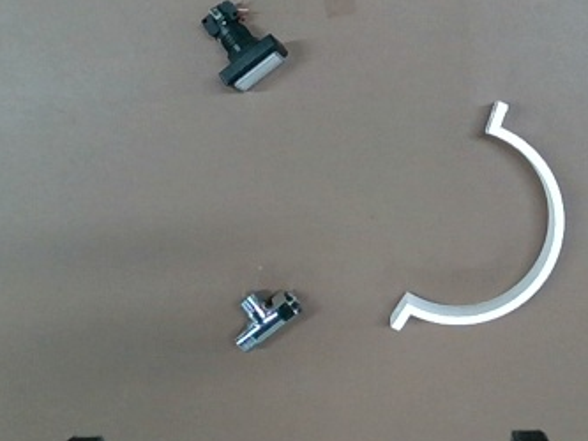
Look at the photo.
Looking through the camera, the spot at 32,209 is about fifty-eight centimetres away.
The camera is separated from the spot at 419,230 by fifty-four centimetres.
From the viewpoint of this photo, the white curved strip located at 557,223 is fifty-one centimetres away.
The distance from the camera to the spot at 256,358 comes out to fifty-eight centimetres.
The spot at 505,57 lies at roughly fifty-one centimetres from the camera.
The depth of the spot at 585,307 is fifty-three centimetres.
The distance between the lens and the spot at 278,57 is fifty-two centimetres.
